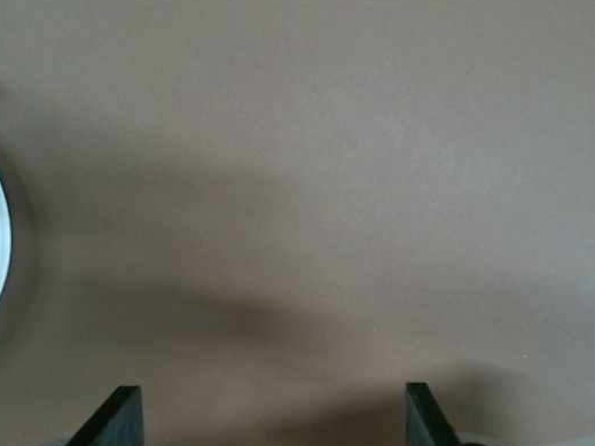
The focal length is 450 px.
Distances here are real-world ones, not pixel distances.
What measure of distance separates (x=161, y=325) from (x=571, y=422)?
24.0 centimetres

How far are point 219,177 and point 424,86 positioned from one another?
11.0 cm

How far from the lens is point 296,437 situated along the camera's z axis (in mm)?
241

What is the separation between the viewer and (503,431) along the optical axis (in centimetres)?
25.1

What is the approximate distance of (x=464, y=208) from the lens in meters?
0.229

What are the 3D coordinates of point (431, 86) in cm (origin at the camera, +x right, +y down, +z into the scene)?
(6.6, -6.7, 21.8)

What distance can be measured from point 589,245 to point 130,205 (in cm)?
24.2

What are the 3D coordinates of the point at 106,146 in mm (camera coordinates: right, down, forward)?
(-90, -36, 209)

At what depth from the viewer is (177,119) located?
0.210 metres

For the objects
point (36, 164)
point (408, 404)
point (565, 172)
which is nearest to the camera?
point (408, 404)

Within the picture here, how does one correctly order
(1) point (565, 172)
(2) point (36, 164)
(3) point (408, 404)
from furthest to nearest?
(1) point (565, 172), (2) point (36, 164), (3) point (408, 404)

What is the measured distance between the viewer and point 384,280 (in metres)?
0.231

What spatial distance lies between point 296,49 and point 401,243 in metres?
0.109

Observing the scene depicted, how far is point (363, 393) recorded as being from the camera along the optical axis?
240mm

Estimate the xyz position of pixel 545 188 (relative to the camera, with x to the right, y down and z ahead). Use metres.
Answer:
(0.131, -0.018, 0.231)

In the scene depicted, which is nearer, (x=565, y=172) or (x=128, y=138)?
(x=128, y=138)

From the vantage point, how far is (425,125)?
0.724ft

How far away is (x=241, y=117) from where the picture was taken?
0.212 meters

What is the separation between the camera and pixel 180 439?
0.770 ft

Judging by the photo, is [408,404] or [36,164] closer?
[408,404]

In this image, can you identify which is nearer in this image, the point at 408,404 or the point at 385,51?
the point at 408,404

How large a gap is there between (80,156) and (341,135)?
124mm

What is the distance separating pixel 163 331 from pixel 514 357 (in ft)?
0.626
